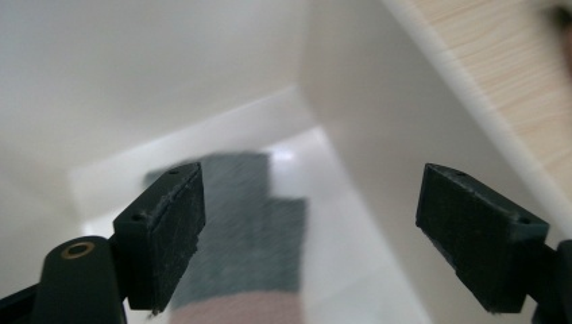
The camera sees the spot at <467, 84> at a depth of 28.7 cm.
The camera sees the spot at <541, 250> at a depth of 6.3 cm.
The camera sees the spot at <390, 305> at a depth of 21.6 cm.
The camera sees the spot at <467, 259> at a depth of 7.6 cm.
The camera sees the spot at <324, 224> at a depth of 23.3 cm.
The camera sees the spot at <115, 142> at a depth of 23.3 cm.
